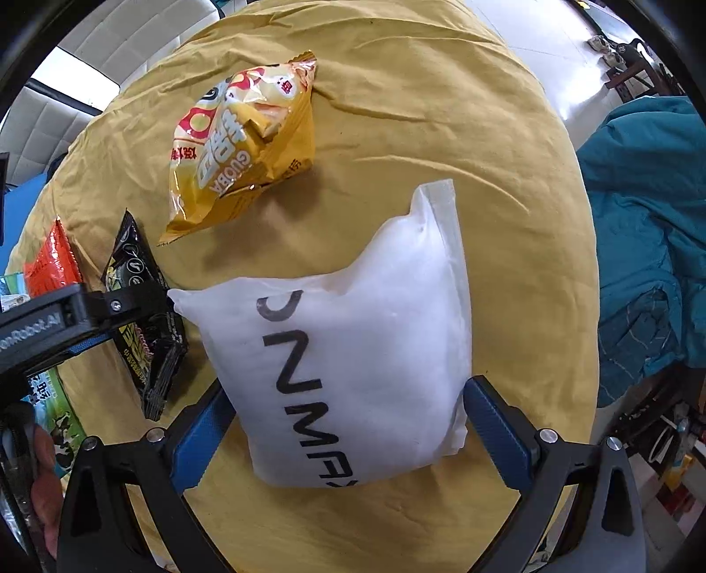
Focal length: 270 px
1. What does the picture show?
A gripper reaches around a white bag on a yellow cloth, with several snack packets nearby.
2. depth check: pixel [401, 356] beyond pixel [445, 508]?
no
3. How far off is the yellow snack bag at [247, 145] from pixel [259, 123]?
Looks like 1 cm.
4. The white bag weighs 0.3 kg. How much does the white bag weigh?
The white bag weighs 0.3 kg.
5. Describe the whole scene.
A gripper with blue pads is positioned around a puffy white bag with black lettering on a surface covered in mustard-yellow cloth. Several colorful snack packets lie nearby, and part of a hand shows at the left edge. Teal fabric and assorted clutter are visible on the right.
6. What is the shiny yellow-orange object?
It is a packaged snack bag.
